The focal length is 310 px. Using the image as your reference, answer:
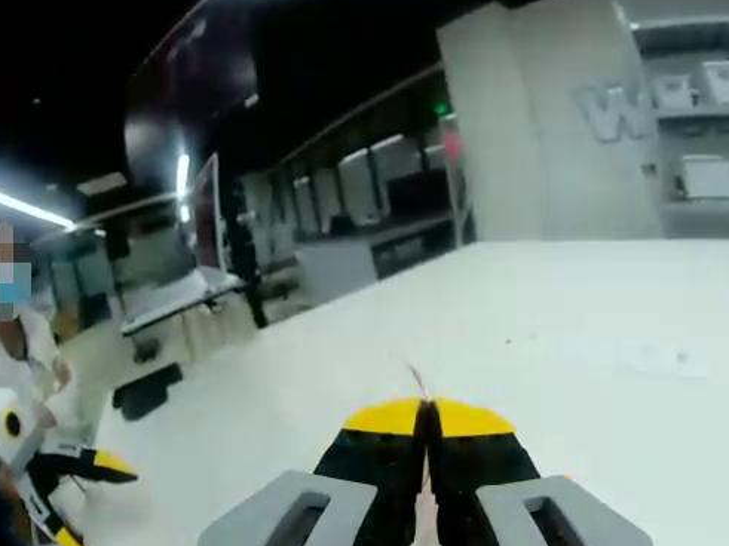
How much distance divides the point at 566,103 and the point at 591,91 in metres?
0.283

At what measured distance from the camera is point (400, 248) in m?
2.514

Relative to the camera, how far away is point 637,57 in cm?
104.2

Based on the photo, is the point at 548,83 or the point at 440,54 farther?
the point at 440,54

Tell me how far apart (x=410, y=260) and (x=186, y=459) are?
7.846ft

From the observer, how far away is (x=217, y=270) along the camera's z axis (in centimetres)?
58.5

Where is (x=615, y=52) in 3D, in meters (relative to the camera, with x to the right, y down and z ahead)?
(2.095, -1.932, 1.558)

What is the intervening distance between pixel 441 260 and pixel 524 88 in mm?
2351

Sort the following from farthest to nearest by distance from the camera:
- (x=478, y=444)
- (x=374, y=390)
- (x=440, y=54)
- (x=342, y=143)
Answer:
(x=342, y=143)
(x=440, y=54)
(x=374, y=390)
(x=478, y=444)

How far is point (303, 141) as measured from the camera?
4555mm

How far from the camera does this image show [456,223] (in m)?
2.935

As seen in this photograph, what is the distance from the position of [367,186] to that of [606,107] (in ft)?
9.799

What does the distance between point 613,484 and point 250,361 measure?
542 mm

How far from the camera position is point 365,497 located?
0.173 ft

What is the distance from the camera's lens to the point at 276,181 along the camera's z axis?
4.696 m

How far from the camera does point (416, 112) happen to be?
324.5cm

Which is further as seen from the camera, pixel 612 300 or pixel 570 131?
pixel 570 131

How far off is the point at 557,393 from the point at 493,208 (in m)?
2.805

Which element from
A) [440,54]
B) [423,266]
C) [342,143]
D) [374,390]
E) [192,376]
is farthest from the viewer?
[342,143]

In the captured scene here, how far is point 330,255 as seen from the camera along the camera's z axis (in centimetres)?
266.5

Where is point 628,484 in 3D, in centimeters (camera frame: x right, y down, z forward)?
(17.5, 15.9, 12.4)

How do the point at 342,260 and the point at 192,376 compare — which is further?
the point at 342,260

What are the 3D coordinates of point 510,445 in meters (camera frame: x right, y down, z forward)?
(0.037, 0.048, 0.070)
